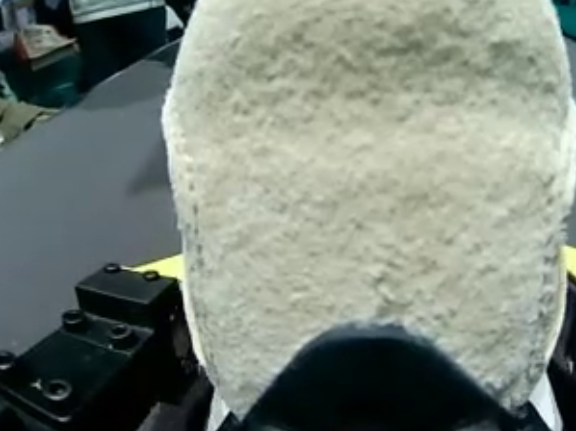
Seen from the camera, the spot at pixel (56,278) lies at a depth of 0.175 m.
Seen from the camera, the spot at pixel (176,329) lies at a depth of 0.088 m.
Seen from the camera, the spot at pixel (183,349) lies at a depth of 0.090 m.
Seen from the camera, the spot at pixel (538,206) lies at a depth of 0.050 m.
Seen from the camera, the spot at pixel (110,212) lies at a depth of 0.219 m.
